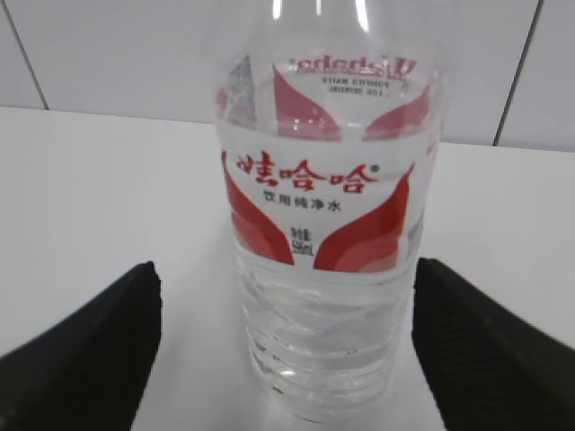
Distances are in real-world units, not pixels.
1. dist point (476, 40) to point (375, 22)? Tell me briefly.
The distance is about 7.0 centimetres.
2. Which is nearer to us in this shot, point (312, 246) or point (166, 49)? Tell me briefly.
The nearer one is point (312, 246).
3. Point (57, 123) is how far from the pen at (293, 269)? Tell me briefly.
This photo doesn't show any pen.
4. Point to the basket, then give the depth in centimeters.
I don't see any basket in this image.
